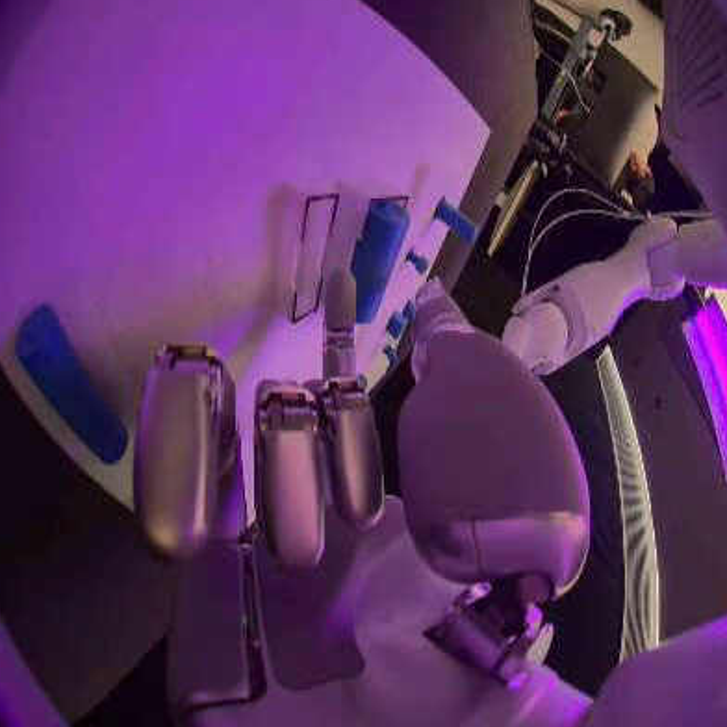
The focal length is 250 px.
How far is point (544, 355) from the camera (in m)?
0.314
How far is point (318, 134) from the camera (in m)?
0.087
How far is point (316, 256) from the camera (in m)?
0.118
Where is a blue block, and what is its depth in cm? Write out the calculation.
Location: (381, 253)
Edges: (355, 251), (396, 265)
Size in the image = √((396 - 355)² + (265 - 251)²) = 43 px
Actual size ≈ 2.4 cm
Distance = focal length · actual size / size in the image = 250 · 2.4 / 43 = 14.0 cm
